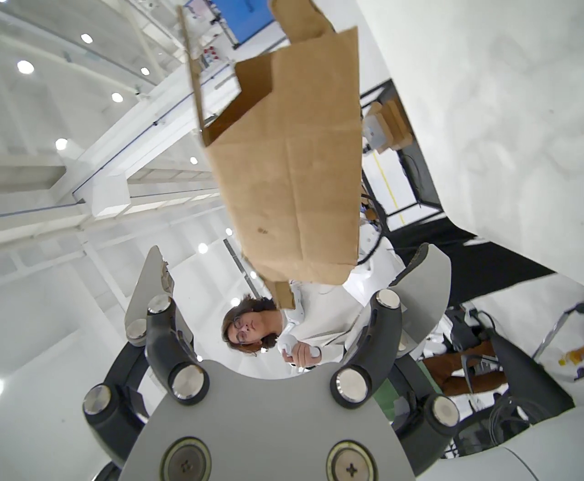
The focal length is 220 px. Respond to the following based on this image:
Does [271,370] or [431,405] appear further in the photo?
[271,370]

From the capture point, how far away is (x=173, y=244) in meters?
4.555

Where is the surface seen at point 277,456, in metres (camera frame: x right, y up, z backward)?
(0.000, -0.049, -0.044)

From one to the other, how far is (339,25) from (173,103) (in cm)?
252.2

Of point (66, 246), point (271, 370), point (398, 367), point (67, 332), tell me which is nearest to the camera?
point (398, 367)

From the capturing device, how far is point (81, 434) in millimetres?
2563

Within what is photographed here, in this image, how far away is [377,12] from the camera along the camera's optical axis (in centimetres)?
38.7

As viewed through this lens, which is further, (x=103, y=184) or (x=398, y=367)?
(x=103, y=184)

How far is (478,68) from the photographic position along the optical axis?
0.246 meters

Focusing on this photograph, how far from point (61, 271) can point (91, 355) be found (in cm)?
134.0

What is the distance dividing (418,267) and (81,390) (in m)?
4.405

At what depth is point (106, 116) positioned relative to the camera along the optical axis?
4000 mm

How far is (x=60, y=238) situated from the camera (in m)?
3.385

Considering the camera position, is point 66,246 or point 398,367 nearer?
point 398,367

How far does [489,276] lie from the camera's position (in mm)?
623

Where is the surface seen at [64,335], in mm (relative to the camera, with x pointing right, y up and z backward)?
(-3030, -1494, -2958)

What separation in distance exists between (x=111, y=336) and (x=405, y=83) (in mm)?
4494

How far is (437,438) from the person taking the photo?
0.055 metres

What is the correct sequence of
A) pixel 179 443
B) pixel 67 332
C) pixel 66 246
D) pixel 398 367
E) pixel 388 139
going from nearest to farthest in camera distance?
pixel 179 443 < pixel 398 367 < pixel 388 139 < pixel 67 332 < pixel 66 246

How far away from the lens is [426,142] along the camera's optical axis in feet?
1.493

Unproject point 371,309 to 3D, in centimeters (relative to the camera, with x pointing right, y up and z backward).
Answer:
(3.4, -2.9, -7.9)

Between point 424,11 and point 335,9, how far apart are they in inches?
105.41

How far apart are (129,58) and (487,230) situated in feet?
20.041
